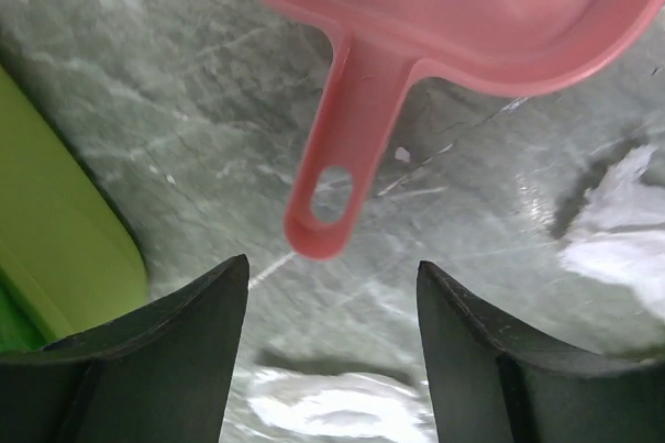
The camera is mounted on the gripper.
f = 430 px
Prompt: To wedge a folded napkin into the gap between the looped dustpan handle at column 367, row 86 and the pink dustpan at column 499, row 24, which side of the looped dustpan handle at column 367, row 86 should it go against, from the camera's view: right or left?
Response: Right.

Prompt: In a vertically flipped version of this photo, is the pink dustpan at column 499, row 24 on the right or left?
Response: Right.

